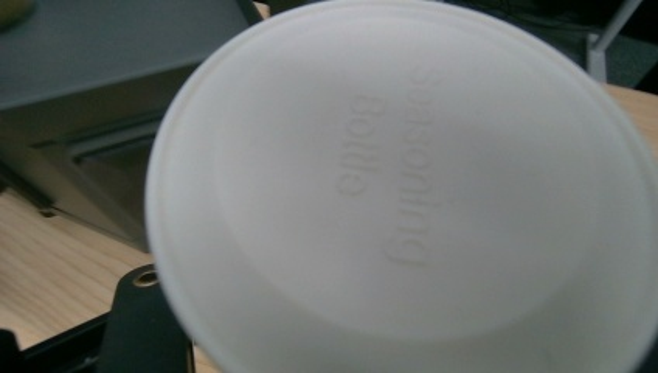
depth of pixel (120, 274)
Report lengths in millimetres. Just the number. 230
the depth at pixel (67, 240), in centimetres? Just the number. 24
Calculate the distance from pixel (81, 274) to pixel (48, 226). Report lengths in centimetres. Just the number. 6
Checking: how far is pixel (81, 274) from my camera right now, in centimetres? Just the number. 23
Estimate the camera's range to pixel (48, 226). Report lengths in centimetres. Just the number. 25
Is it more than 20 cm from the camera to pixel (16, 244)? yes
